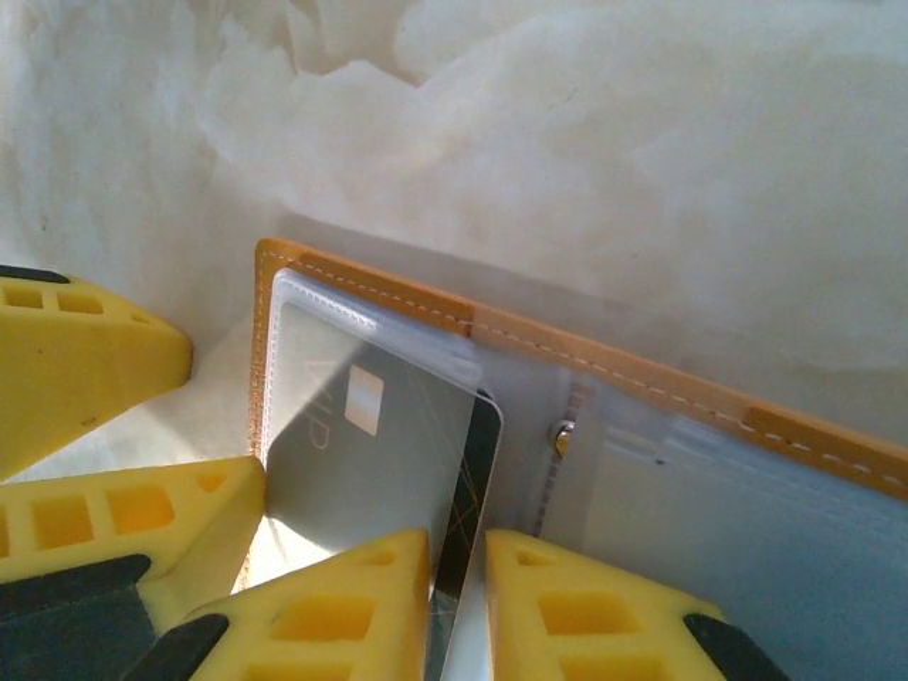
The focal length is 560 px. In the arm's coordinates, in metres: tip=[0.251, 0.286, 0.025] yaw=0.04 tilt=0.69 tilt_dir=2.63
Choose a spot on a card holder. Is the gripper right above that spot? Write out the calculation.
Card holder: pixel (763, 510)
Going straight down, the gripper lands at: (460, 555)
Error right in the image ≈ 0.044 m
Error up in the image ≈ 0.015 m
Image right, in the arm's axes = (cos(yaw), sin(yaw)) = (cos(0.04), sin(0.04)) = (0.999, 0.040)
Image up, in the arm's axes = (-sin(yaw), cos(yaw)) = (-0.040, 0.999)
Move = error right × image right + error up × image up = 0.044 × (0.999, 0.040) + 0.015 × (-0.040, 0.999) = (0.043, 0.017) m
Target = tip + move = (0.251, 0.286) + (0.043, 0.017) = (0.294, 0.303) m
Distance to move = √(0.043² + 0.017²) = 0.046 m
Lined up (within 0.02 m)? 0.046 ≥ 0.02, so no
